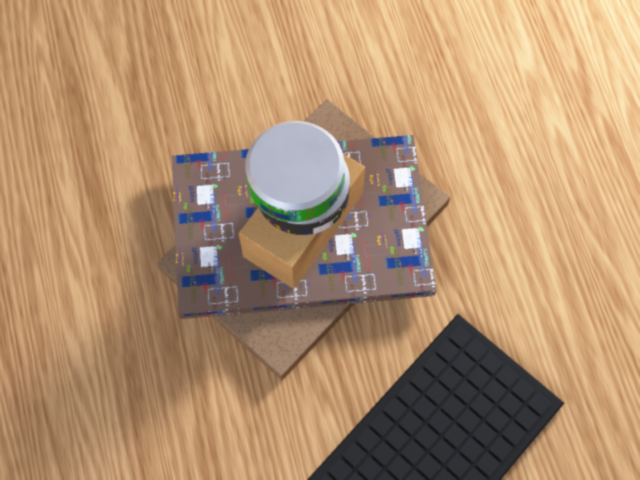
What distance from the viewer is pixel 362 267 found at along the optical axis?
94.8 cm

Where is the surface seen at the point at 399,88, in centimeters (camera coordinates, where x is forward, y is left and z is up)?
(106.2, -8.6, 16.3)

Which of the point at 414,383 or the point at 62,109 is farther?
the point at 62,109

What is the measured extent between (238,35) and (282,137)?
279 mm

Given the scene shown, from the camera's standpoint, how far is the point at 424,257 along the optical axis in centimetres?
95.2

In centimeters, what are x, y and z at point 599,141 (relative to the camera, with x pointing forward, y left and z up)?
(103.7, -29.4, 10.4)

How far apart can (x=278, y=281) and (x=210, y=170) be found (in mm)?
137

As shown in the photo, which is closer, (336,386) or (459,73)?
(336,386)

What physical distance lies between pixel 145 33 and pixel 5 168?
0.213m

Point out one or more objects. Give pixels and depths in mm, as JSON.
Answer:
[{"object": "book", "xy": [345, 267], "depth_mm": 948}]

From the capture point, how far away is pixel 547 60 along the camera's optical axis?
1074 mm

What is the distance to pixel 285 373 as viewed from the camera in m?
0.932

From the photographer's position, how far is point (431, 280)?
0.943 meters

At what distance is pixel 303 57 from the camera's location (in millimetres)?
1077

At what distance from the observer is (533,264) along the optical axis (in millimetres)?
987

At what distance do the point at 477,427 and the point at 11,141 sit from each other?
0.562 m

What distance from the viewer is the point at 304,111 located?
105.2cm

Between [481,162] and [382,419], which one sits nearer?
[382,419]
